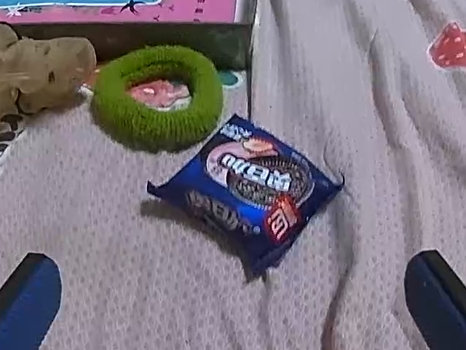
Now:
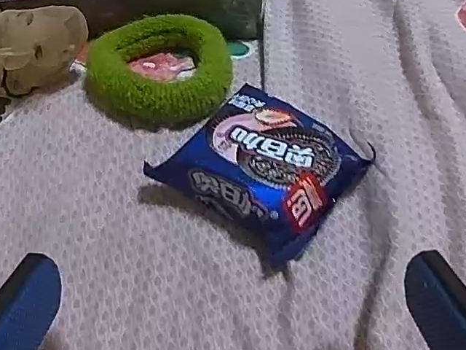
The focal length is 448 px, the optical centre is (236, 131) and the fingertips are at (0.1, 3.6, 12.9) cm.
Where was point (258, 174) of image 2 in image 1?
[244, 195]
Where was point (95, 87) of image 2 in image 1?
[101, 112]
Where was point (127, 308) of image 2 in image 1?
[132, 305]
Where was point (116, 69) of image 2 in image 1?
[122, 97]
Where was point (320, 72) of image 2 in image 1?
[300, 104]
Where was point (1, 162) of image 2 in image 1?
[17, 175]
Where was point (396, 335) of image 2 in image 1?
[356, 332]
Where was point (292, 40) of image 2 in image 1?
[277, 73]
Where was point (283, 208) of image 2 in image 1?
[264, 224]
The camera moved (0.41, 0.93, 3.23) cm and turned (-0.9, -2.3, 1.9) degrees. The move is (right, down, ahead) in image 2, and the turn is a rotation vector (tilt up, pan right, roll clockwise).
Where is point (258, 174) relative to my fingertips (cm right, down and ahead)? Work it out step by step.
Same point in image 1: (244, 195)
Lens distortion: too large to triangulate
Depth by eye ≈ 16.3 cm
Right of the camera = (x - centre x) × depth / focal length = (258 - 236) × 16.3 / 448 = 0.8 cm
Down from the camera = (y - centre y) × depth / focal length = (174 - 131) × 16.3 / 448 = 1.6 cm
From the fingertips = (right, down, depth) - fingertips = (0.8, 1.6, 16.3) - (0.1, 3.6, 12.9) = (0.7, -2.0, 3.4) cm
Would the fingertips close on that exact spot? no
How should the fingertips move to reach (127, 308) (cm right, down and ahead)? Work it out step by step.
Same point in image 1: (132, 305)
Lens distortion: large, but it has little effect on this depth
Without the rotation = (132, 305) rotated by (0.9, 2.3, -1.9) degrees = (157, 299)
Shift in x = 157 - 127 = 30 px
Pixels from centre = 157 - 236 = -79 px
Depth = (focal length × move right - pixels from centre × move ahead) / shift = (448 × 0.41 - (-79) × 3.23) / 30 = (183.68 - (-255.17)) / 30 = 438.85 / 30 = 14.6 cm
Right of the camera ≈ -3.8 cm
Down from the camera ≈ 6.2 cm
From the fingertips = (right, down, depth) - fingertips = (-3.8, 6.2, 14.6) - (0.1, 3.6, 12.9) = (-3.9, 2.6, 1.7) cm
Would the fingertips close on that exact spot? no
